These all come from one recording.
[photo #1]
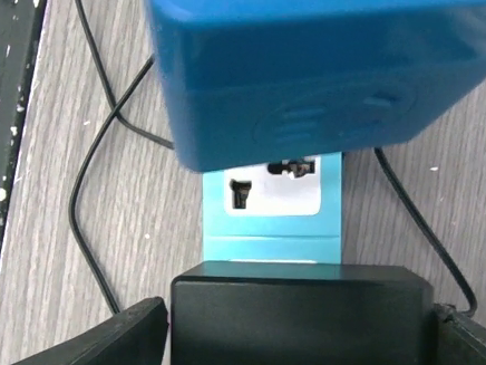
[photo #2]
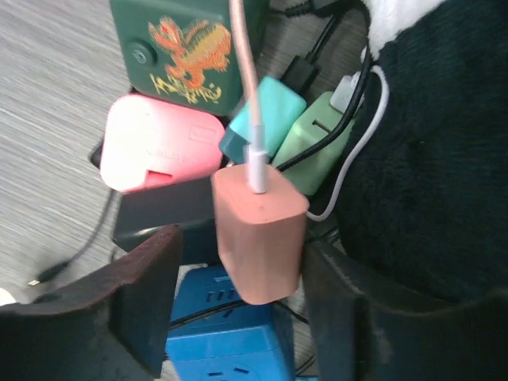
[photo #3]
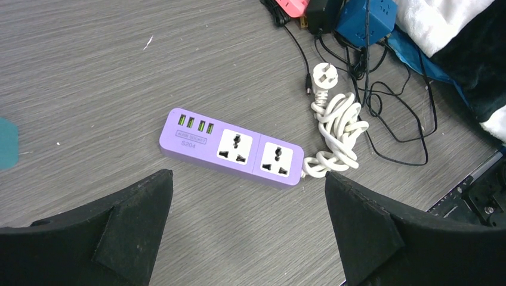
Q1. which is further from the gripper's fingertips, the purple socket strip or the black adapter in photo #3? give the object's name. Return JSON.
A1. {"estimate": "black adapter"}

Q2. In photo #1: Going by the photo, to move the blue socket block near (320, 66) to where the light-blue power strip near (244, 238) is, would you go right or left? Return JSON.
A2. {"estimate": "left"}

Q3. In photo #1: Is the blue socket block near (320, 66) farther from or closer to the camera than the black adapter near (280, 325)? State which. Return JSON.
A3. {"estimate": "closer"}

